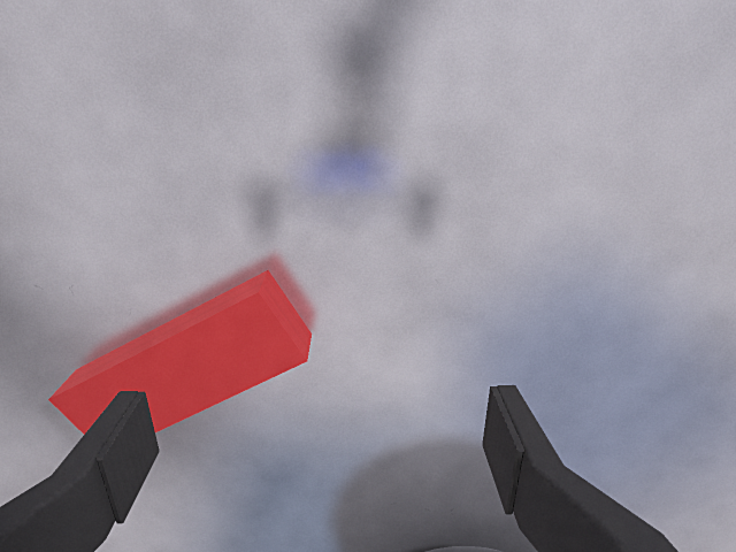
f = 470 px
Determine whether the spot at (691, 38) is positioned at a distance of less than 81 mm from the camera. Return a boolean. False
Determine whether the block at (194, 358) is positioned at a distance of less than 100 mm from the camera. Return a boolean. False
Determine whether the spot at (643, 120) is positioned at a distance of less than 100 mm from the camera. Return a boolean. False
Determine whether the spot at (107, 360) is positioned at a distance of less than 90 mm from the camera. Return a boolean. False
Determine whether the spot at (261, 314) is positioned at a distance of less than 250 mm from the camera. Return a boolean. True
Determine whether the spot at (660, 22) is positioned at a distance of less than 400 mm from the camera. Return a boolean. True
